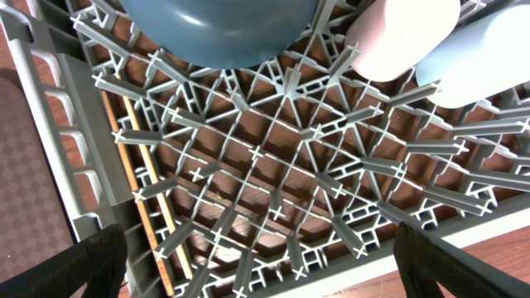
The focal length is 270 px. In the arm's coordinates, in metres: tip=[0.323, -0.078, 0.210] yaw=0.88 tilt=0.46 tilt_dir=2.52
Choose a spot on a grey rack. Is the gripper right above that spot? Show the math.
Grey rack: pixel (281, 165)
Spot straight below the gripper: (269, 183)
Gap right in the picture: about 0.015 m
Gap up in the picture: about 0.020 m
Picture right, in the arm's axes = (cos(yaw), sin(yaw)) = (cos(0.88), sin(0.88)) = (0.637, 0.771)
Picture up, in the arm's axes = (-sin(yaw), cos(yaw)) = (-0.771, 0.637)
Move = gap right * picture right + gap up * picture up = 0.015 * (0.637, 0.771) + 0.020 * (-0.771, 0.637) = (-0.006, 0.024) m
Goal = tip + move = (0.323, -0.078) + (-0.006, 0.024) = (0.317, -0.054) m
Length of the move = sqrt((-0.006)^2 + 0.024^2) = 0.025 m
Lined up (within 0.02 m)? 0.025 >= 0.02, so no
